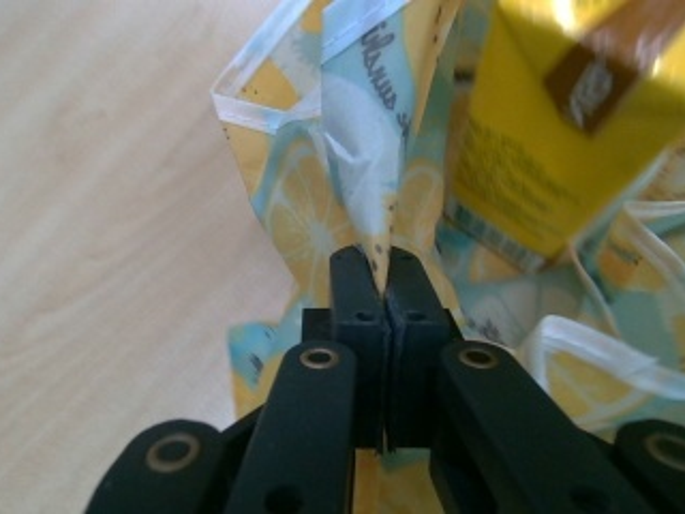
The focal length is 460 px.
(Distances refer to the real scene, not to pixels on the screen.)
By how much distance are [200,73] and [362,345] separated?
0.185m

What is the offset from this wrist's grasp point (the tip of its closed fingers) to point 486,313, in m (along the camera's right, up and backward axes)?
(0.048, -0.014, -0.060)

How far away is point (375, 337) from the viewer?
81 millimetres

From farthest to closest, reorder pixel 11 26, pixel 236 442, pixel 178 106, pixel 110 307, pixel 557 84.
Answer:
pixel 11 26
pixel 178 106
pixel 110 307
pixel 557 84
pixel 236 442

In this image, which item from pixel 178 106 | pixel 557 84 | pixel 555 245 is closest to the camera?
pixel 557 84

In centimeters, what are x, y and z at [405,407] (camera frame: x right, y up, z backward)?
(1.1, -2.7, -8.3)

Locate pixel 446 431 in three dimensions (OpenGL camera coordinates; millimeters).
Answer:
(17, -28, -75)

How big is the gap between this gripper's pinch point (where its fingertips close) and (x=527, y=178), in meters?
0.050

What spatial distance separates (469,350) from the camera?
0.075m

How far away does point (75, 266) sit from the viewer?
196 mm

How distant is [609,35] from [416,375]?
65mm

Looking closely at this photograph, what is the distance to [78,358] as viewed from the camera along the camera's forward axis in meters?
0.184

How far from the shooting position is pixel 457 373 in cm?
6.9

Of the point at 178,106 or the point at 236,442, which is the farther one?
the point at 178,106

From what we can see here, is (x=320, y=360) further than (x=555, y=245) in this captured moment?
No

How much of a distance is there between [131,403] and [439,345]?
0.145m

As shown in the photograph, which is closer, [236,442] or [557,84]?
[236,442]

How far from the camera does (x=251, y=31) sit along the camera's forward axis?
22.0 cm

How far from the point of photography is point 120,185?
205 millimetres

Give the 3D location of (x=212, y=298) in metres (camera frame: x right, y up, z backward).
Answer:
(-0.052, -0.017, -0.185)

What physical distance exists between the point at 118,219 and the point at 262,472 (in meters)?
0.180

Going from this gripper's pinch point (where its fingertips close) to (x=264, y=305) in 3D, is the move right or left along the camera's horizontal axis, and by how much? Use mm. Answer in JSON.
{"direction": "left", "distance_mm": 36}

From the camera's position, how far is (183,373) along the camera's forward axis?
0.584 ft

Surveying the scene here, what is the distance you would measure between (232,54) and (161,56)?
0.121 ft

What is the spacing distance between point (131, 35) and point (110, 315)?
144mm

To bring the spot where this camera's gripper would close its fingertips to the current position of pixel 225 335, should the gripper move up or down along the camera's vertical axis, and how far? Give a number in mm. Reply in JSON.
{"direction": "down", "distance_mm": 24}

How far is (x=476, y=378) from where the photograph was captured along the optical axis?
6.8cm
